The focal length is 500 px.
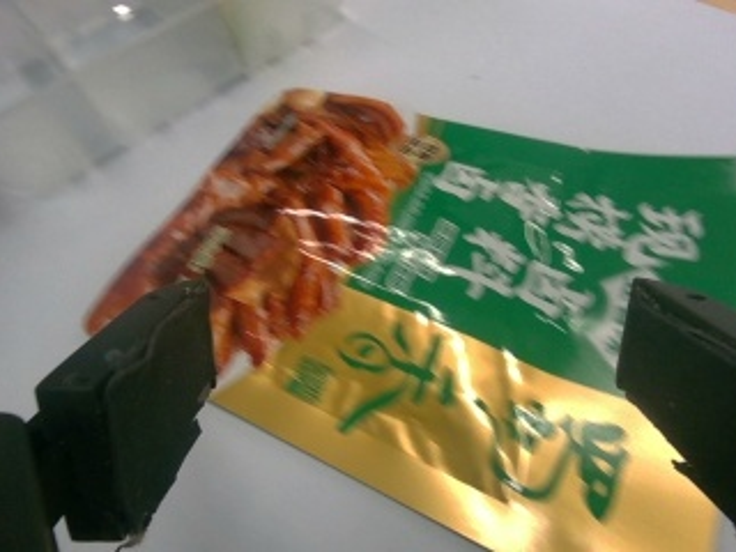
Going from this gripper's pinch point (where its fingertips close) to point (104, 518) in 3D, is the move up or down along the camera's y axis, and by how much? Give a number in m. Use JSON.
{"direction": "down", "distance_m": 0.026}

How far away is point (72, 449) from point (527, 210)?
17.7 centimetres

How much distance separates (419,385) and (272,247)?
82 mm

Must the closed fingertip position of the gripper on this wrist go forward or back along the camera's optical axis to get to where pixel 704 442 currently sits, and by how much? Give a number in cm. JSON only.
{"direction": "back", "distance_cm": 3.8}

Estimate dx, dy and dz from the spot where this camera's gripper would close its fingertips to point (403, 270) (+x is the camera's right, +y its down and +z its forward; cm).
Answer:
(0.3, -0.9, 7.8)

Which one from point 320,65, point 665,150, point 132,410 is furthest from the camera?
point 320,65

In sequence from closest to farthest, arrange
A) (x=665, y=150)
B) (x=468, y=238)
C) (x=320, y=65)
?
(x=468, y=238), (x=665, y=150), (x=320, y=65)

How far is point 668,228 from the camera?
0.187 meters

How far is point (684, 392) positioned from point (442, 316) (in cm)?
10.4

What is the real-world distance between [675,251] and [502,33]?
168mm

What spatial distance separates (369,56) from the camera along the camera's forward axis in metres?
0.284

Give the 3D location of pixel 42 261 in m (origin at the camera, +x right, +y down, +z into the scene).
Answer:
(-0.148, -0.007, 0.229)

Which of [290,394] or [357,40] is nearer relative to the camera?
[290,394]

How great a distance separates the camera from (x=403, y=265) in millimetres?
191

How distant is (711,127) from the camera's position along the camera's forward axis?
0.226m

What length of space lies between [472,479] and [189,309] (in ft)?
0.358

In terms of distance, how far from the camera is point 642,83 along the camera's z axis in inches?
9.74

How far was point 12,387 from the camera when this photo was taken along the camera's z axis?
0.643 ft

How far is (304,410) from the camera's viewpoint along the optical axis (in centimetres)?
17.3

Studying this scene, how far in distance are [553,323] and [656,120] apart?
12.8 centimetres

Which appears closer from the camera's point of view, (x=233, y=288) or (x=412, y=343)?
(x=412, y=343)

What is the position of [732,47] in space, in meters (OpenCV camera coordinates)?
(0.189, -0.119, 0.255)

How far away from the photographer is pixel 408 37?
0.952 ft

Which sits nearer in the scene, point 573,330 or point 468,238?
point 573,330

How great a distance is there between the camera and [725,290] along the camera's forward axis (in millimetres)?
176

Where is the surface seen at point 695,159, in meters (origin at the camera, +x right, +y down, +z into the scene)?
(0.139, -0.049, 0.209)

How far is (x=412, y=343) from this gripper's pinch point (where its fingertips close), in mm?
66
